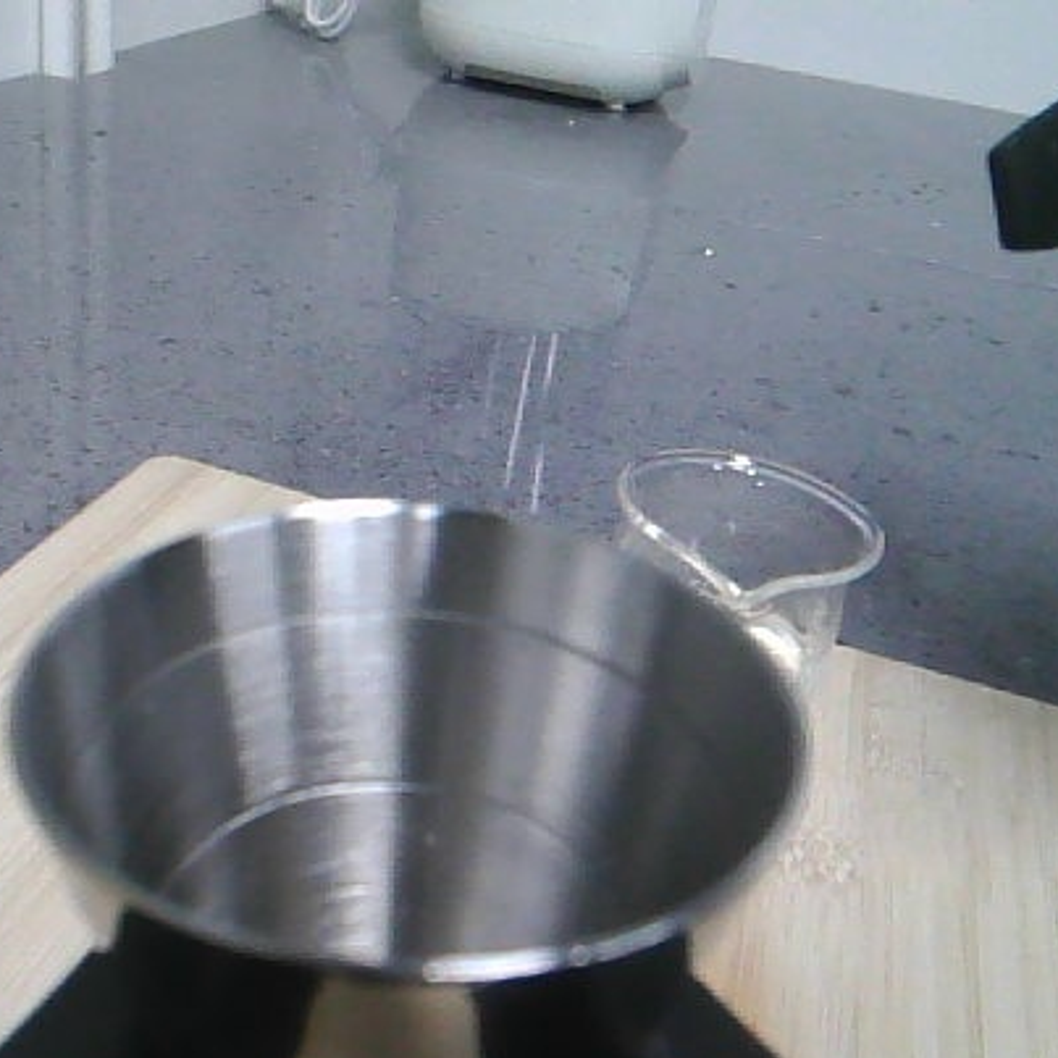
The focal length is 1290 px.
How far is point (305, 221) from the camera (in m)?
0.63
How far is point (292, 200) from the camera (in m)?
0.66
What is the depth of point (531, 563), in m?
0.10
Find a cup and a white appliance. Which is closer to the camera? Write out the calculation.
Cup: pixel (786, 584), depth ≈ 24.4 cm
White appliance: pixel (605, 51), depth ≈ 89.9 cm
Depths: 24.4 < 89.9
Answer: cup
